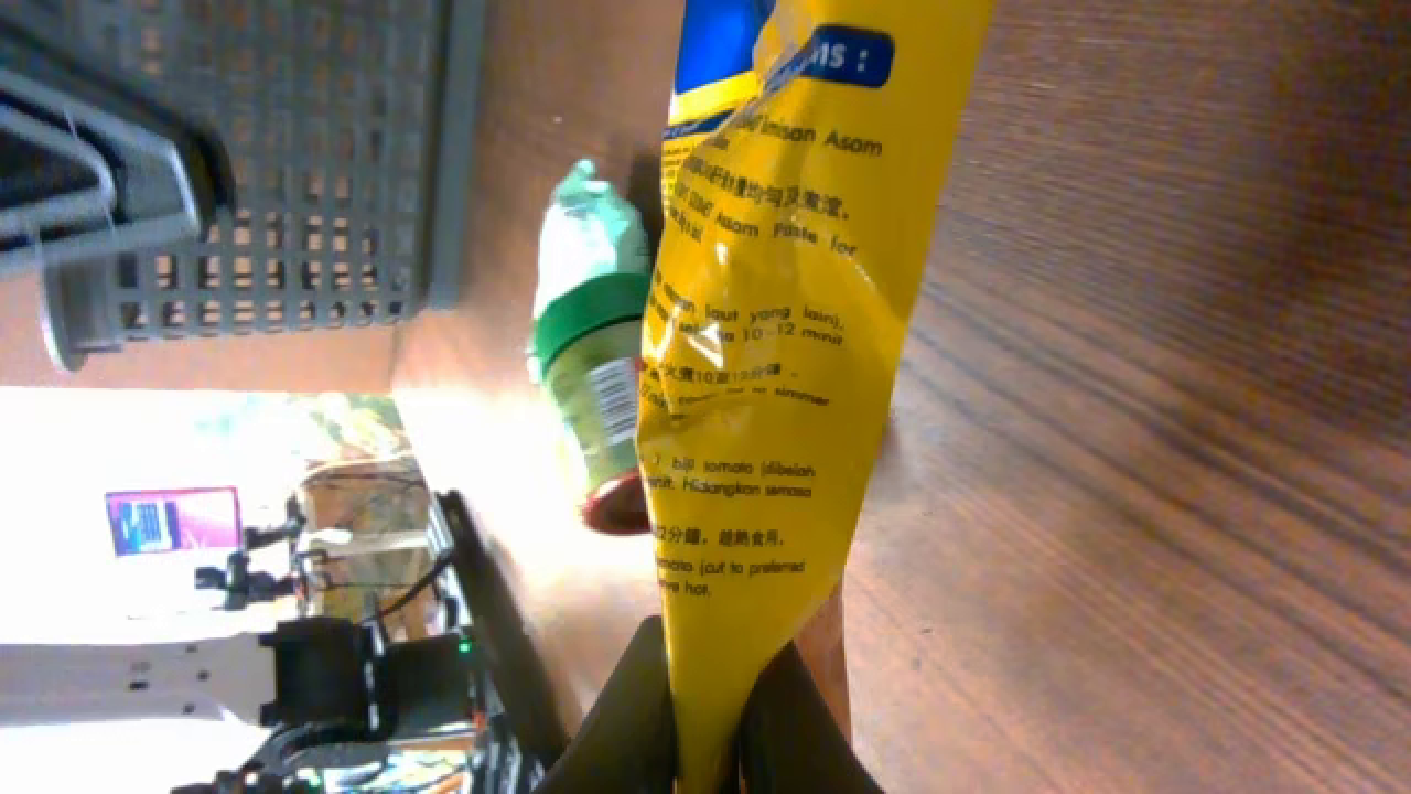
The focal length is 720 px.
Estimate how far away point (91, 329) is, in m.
0.510
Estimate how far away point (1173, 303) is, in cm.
15.0
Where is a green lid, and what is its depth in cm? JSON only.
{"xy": [576, 312], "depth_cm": 27.8}
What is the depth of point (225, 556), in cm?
238.5
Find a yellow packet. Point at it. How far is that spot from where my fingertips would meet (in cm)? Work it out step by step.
Where the fingertips would meet: at (697, 657), depth ≈ 9.5 cm
Yellow packet: at (821, 80), depth ≈ 7.0 cm
Ahead = object depth - fingertip depth = 7.0 - 9.5 = -2.5 cm
Right of the fingertips ≈ 1.2 cm
Down from the fingertips ≈ -6.6 cm
Straight-line distance = √(ahead² + right² + down²) = √((-2.5)² + 1.2² + (-6.6)²) = 7.2 cm
